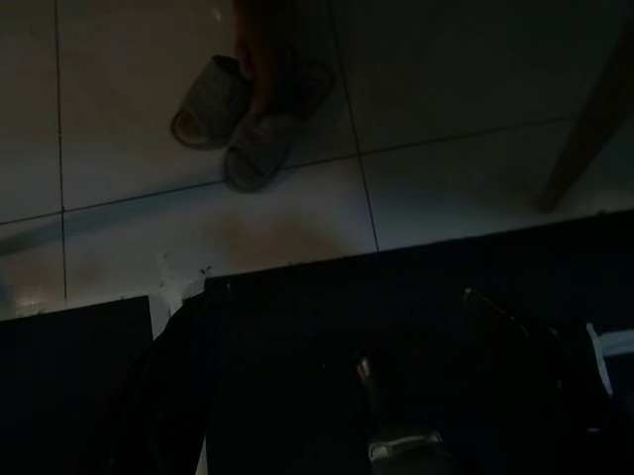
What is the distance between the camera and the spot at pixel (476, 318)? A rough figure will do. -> Estimated at 10 cm.
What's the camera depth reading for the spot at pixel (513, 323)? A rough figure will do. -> Estimated at 8 cm.
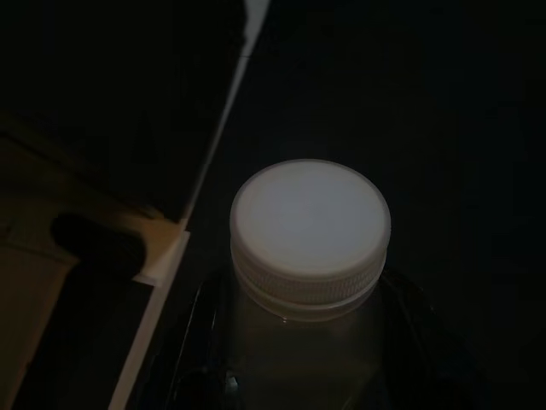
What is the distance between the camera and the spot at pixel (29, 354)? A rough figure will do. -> Estimated at 39 cm.
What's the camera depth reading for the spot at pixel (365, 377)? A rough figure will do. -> Estimated at 8 cm.
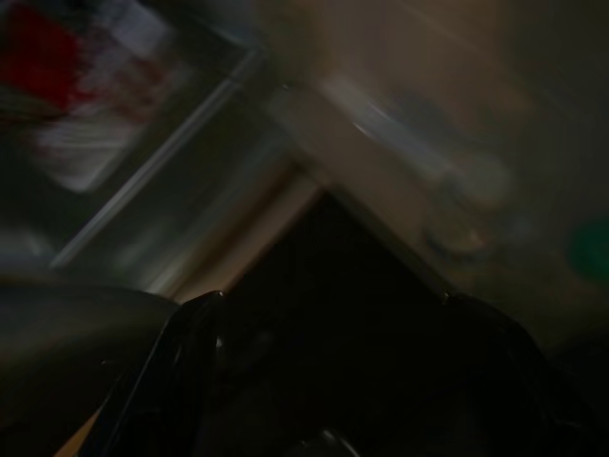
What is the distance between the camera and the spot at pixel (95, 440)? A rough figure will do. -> Estimated at 7 cm.
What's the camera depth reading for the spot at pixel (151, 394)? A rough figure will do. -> Estimated at 7 cm.
